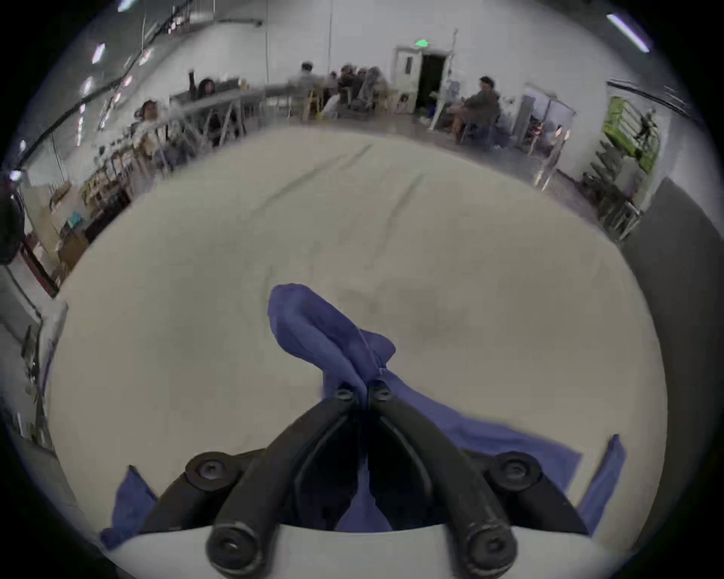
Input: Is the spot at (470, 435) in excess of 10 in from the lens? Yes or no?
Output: No.
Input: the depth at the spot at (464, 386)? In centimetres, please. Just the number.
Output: 19.5
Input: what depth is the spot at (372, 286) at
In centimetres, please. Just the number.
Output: 26.3
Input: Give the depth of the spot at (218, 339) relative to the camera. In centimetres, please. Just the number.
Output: 20.6
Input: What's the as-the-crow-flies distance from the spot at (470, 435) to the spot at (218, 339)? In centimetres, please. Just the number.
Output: 26.3
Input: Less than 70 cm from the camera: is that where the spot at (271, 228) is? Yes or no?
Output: Yes.
